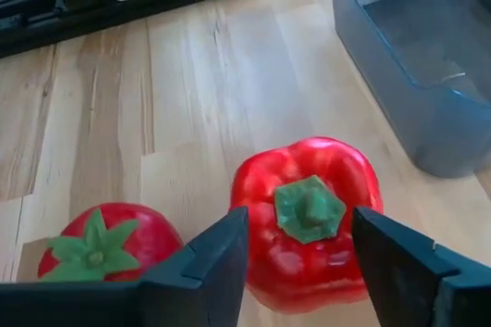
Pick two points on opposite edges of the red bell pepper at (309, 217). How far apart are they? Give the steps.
Actual size ≈ 6.4 cm
Opposite edges: (294, 144), (327, 303)
Size in the image = √((327 − 294)² + (303 − 144)²) = 162 px
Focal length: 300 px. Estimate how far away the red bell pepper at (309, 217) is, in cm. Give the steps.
Depth = focal length × actual size / size in the image = 300 × 6.4 / 162 = 11.9 cm
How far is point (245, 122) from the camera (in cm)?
23.3
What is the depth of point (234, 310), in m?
0.081
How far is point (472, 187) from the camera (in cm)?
18.5
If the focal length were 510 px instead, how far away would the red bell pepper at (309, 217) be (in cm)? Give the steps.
Depth = focal length × actual size / size in the image = 510 × 6.4 / 162 = 20.1 cm
